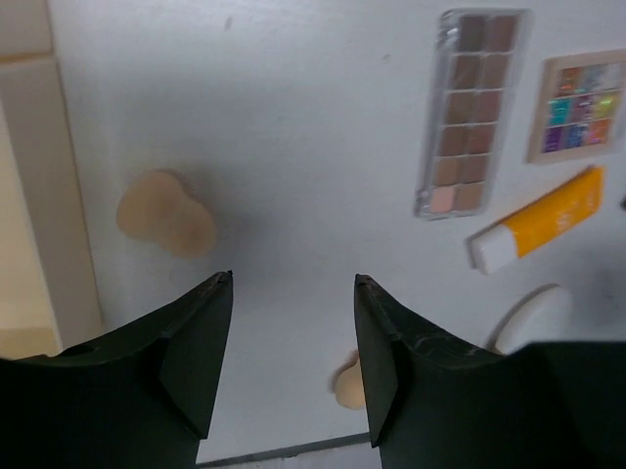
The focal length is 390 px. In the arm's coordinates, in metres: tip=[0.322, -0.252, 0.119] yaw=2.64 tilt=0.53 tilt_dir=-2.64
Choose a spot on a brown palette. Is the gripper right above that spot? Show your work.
Brown palette: at (476, 51)
Going straight down, the gripper lands at: (248, 196)
Gap right in the picture ≈ 0.142 m
Gap up in the picture ≈ 0.082 m
Picture right, in the arm's axes = (cos(yaw), sin(yaw)) = (cos(2.64), sin(2.64)) = (-0.877, 0.481)
Picture up, in the arm's axes = (-sin(yaw), cos(yaw)) = (-0.481, -0.877)
Move = gap right * picture right + gap up * picture up = 0.142 * (-0.877, 0.481) + 0.082 * (-0.481, -0.877) = (-0.164, -0.004) m
New position = tip + move = (0.322, -0.252) + (-0.164, -0.004) = (0.158, -0.256) m
Distance to move = sqrt((-0.164)^2 + (-0.004)^2) = 0.164 m
Lined up (within 0.02 m)? 0.164 >= 0.02, so no
